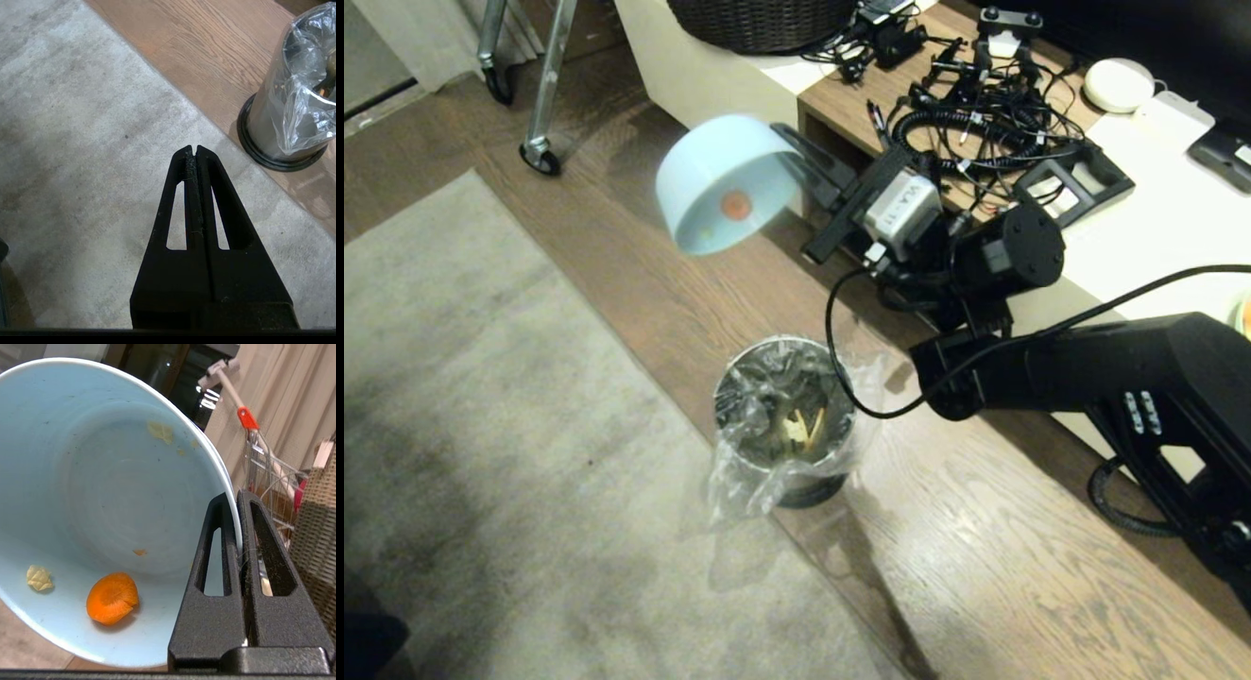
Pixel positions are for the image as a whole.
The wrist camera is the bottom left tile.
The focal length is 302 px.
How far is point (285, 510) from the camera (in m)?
1.230
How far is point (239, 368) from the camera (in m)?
1.534
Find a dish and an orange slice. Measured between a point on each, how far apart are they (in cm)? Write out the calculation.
Dish: at (74, 484), depth: about 16.2 cm
Orange slice: at (113, 597), depth: about 14.9 cm
Gap in the image plane: about 6.2 cm
Depth gap = 16.2 - 14.9 = 1.3 cm
Total distance = sqrt(gap in the image plane^2 + depth gap^2) = sqrt(6.2^2 + 1.3^2) = 6.3 cm
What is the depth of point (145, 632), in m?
0.143
